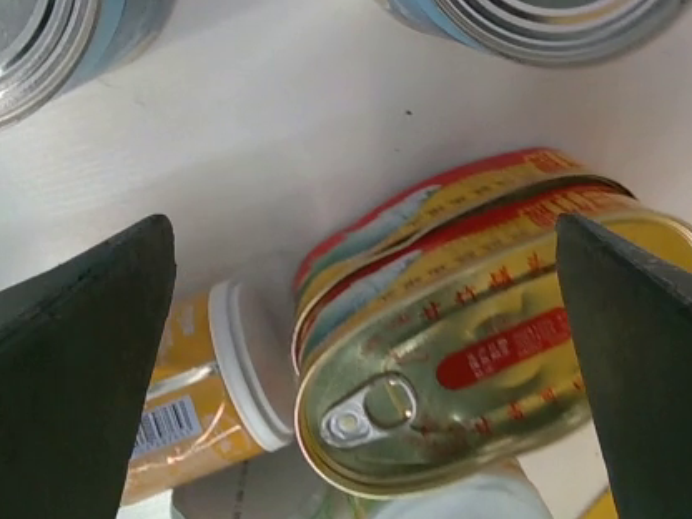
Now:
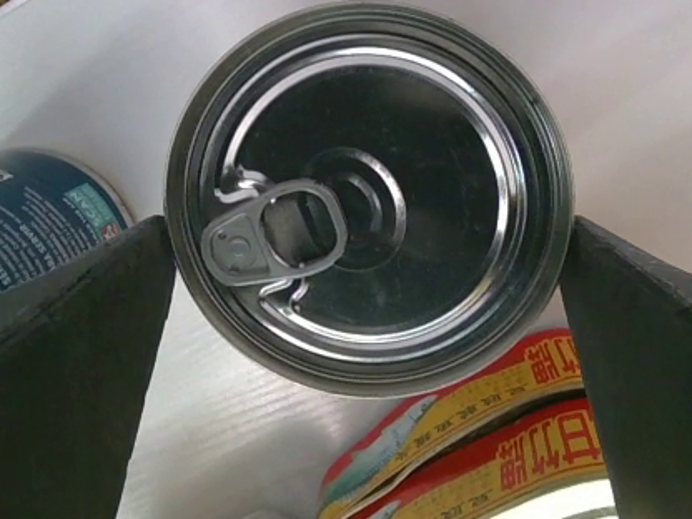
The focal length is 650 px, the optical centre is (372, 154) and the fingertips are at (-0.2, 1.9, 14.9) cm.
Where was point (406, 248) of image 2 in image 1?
out of view
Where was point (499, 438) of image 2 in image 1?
[520, 205]
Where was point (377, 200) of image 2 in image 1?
out of view
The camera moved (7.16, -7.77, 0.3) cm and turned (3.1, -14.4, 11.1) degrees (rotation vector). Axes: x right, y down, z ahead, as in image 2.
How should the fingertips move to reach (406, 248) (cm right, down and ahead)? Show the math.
In image 1: out of view, so can't triangulate
Depth ≈ 14.0 cm
Right of the camera = (x − centre x) × depth ÷ focal length = (406 − 372) × 14.0 ÷ 650 = 0.7 cm
Down from the camera = (y − centre y) × depth ÷ focal length = (248 − 154) × 14.0 ÷ 650 = 2.0 cm
Offset = (right, down, depth) − fingertips = (0.7, 2.0, 14.0) − (-0.2, 1.9, 14.9) = (0.9, 0.1, -0.9) cm
Between the fingers? yes
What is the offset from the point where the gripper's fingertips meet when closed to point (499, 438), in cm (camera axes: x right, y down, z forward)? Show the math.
In image 1: (520, 205)
Lens distortion: small
With the camera's turn undone = (520, 205) rotated by (-3.1, 14.4, -11.1) degrees = (718, 198)
Disparity in y = 198 − 438 = -240 px
Pixels from centre = 198 − 154 = 44 px
Depth = (focal length × move down − pixels from centre × move ahead) ÷ disparity = (650 × (-7.77) − 44 × 0.3) ÷ (-240) = (-5050.5 − 13.2) ÷ (-240) = -5063.7 ÷ (-240) = 21.1 cm
Right of the camera = (x − centre x) × depth ÷ focal length = (499 − 372) × 21.1 ÷ 650 = 4.1 cm
Down from the camera = (y − centre y) × depth ÷ focal length = (438 − 154) × 21.1 ÷ 650 = 9.2 cm
Offset = (right, down, depth) − fingertips = (4.1, 9.2, 21.1) − (-0.2, 1.9, 14.9) = (4.3, 7.3, 6.2) cm
Between the fingers? no
